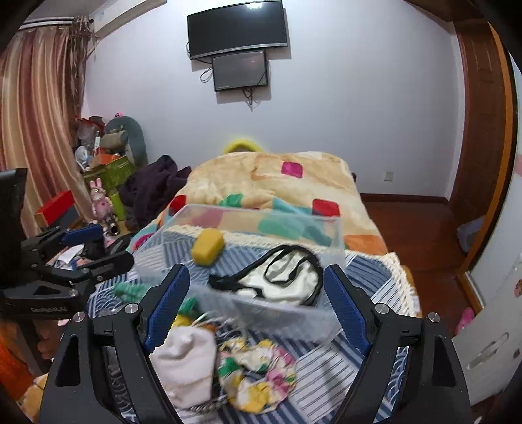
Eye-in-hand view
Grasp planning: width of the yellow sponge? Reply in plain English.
About 4.6 cm across.

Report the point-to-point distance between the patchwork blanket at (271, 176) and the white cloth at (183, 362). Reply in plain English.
About 64.0 cm, straight-line.

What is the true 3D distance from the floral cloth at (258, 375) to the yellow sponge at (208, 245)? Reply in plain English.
Close to 20.0 cm.

